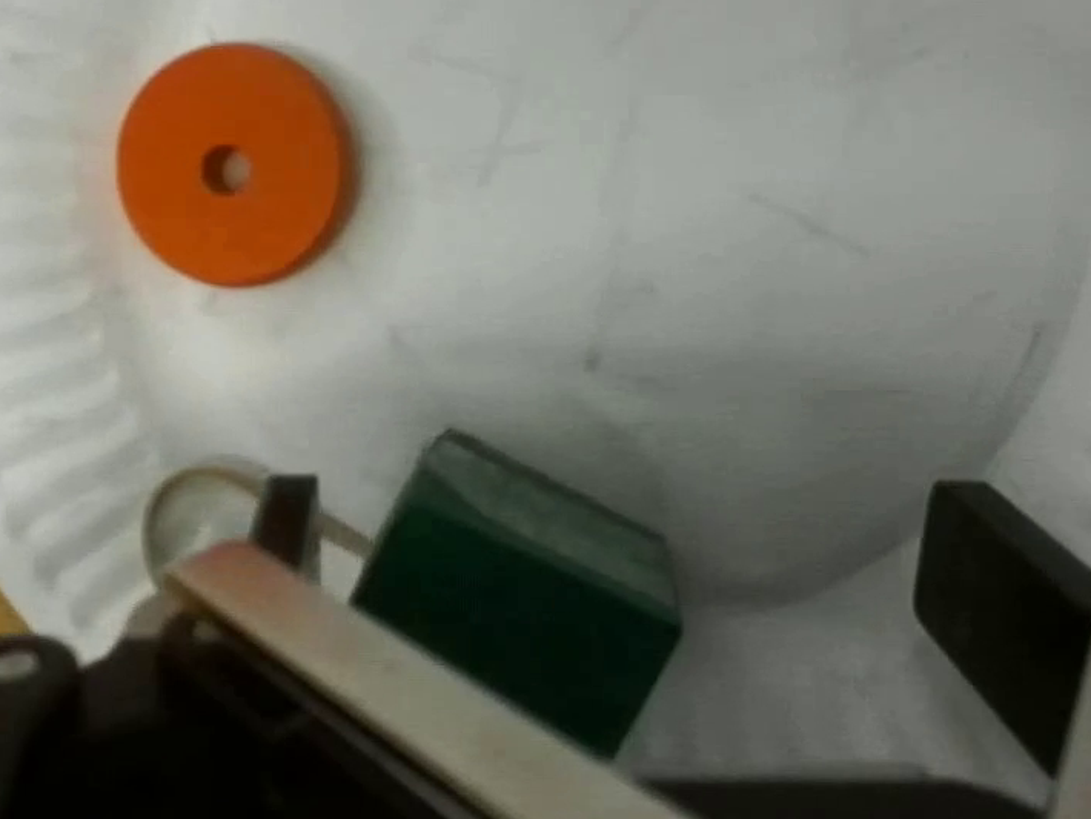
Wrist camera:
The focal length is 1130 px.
Operator: teleop here, will the orange disc at (277, 145) fit between the pads at 3cm open?
Robot: no
Operator: For the green block at (513, 607) and the orange disc at (277, 145), which is farther from the camera? Reply in plain English.
Robot: The orange disc lies farther out.
Operator: Guess how far the plate at (805, 108) is from the lens. In centimeters, please. Reply in plain English.
Robot: Somewhere near 17.2cm.
Operator: Estimate the distance that separates the plate at (805, 108) and the green block at (513, 607). In centimeters, please. Reply in plain English.
Robot: ~8.8cm
